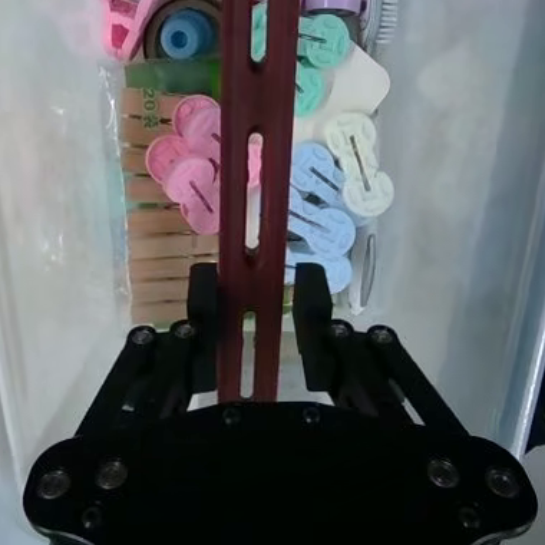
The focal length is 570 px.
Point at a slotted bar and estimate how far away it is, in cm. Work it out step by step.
Position in the image: (257, 91)
Edges: (222, 139), (290, 141)
Span in pixels = sqrt((290 - 222)**2 + (141 - 139)**2) = 68 px
Actual span ~ 1.9 cm
Distance from the camera = focal length * actual span / span in pixels = 570 * 1.9 / 68 = 15.9 cm
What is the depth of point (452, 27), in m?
0.29
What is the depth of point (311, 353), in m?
0.15
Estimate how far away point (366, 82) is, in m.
0.29
